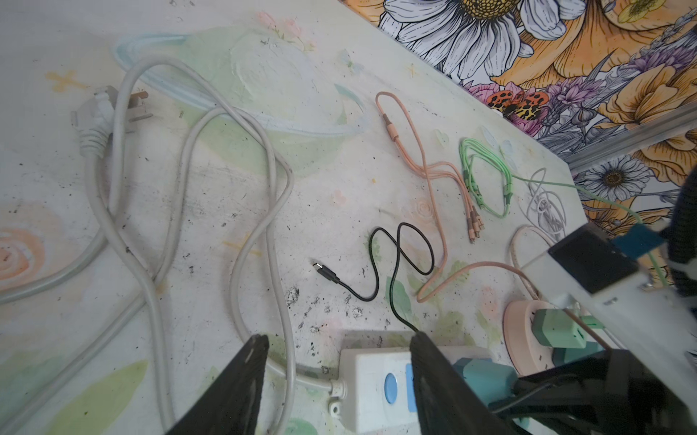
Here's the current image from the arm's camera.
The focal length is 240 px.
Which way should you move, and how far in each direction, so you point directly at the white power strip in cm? 3.1 centimetres right and 13.0 centimetres down
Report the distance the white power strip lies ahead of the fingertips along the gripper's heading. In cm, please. Approximately 4.8 centimetres
